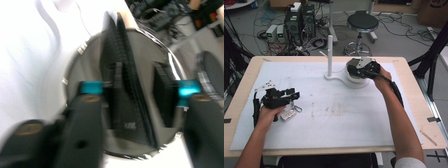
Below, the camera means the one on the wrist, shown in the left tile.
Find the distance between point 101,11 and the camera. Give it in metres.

0.286 metres.

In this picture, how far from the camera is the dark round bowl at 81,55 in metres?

0.135 metres.

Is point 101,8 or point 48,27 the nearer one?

Point 48,27.

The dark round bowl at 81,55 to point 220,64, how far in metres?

1.133 metres.

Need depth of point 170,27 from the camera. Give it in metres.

1.700 metres.

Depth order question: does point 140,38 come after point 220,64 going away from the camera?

No.

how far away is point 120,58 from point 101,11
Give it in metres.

0.208 metres.

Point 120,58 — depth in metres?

0.115 metres.

